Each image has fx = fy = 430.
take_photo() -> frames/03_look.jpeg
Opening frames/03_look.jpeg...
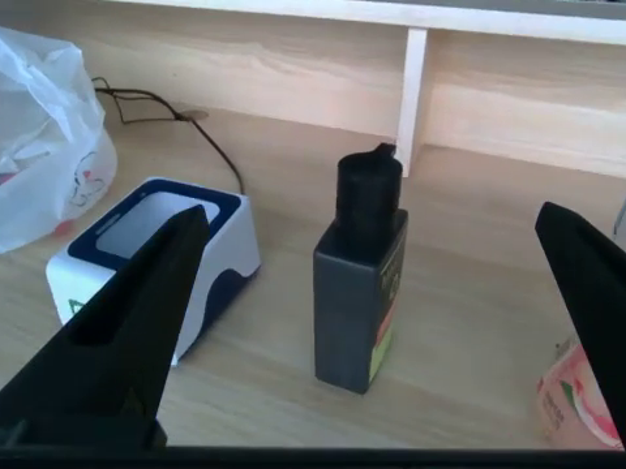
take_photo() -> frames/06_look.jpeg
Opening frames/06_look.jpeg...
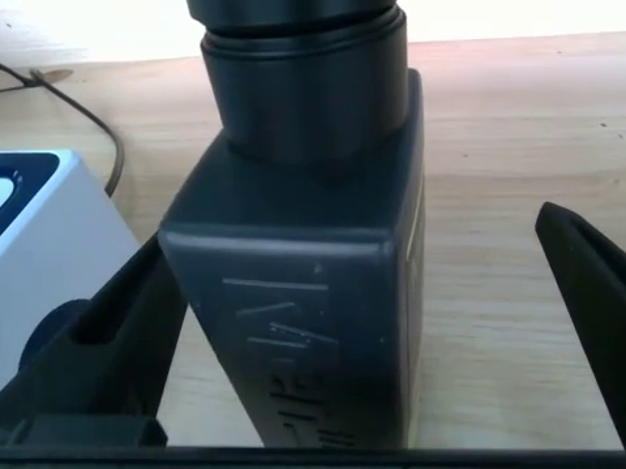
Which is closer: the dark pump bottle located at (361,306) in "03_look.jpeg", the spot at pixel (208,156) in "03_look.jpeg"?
dark pump bottle located at (361,306) in "03_look.jpeg"
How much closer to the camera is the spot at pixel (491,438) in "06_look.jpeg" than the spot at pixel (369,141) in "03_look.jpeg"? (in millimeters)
418
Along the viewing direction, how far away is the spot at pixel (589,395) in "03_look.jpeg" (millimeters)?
182
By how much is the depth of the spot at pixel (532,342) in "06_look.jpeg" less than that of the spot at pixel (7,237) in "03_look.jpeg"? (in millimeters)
223
